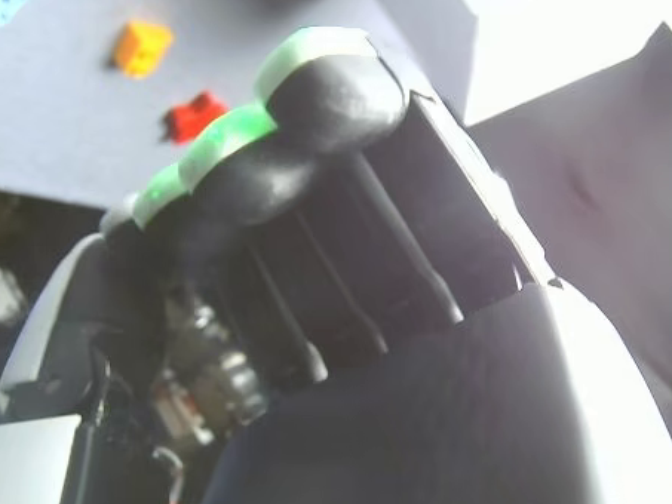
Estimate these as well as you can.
What is the depth value of pixel x=230, y=68?
Answer: 18.0 inches
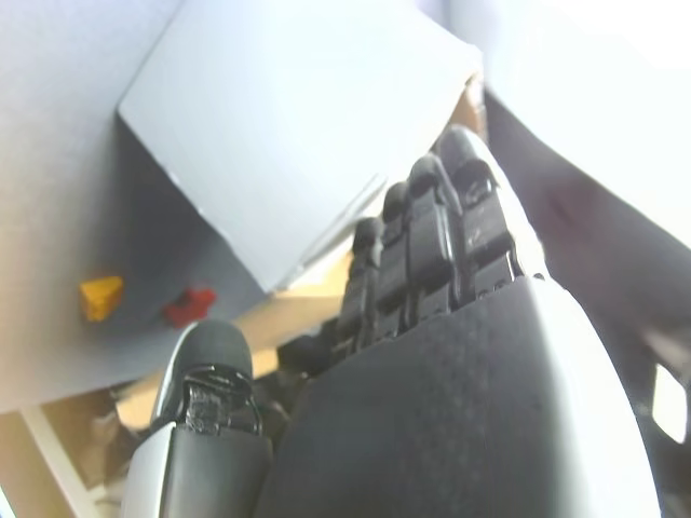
What is the depth value of pixel x=394, y=70?
Answer: 6.3 inches
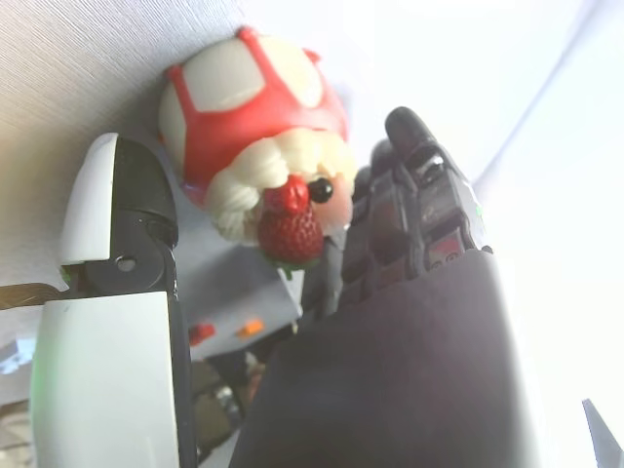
What is the depth value of pixel x=374, y=129?
Answer: 7.9 inches
